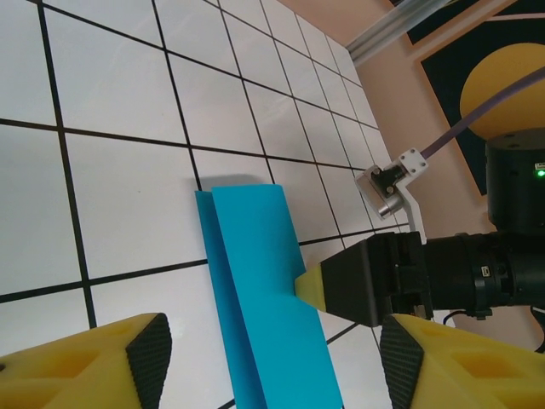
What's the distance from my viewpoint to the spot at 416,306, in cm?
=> 23.3
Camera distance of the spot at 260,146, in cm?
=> 36.5
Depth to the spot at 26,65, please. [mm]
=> 212
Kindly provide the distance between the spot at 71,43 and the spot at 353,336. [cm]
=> 37.1
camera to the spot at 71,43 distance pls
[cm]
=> 24.1
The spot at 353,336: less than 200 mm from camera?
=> no
